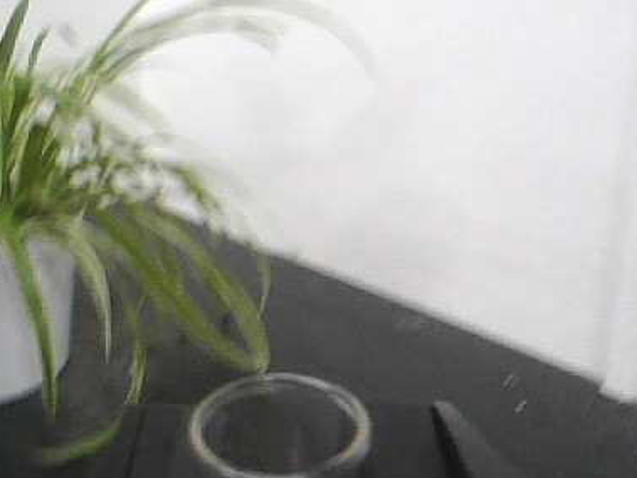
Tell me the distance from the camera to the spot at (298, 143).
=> 88.4 centimetres
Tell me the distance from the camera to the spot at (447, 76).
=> 73.0 centimetres
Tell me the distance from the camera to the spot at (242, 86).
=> 93.1 centimetres
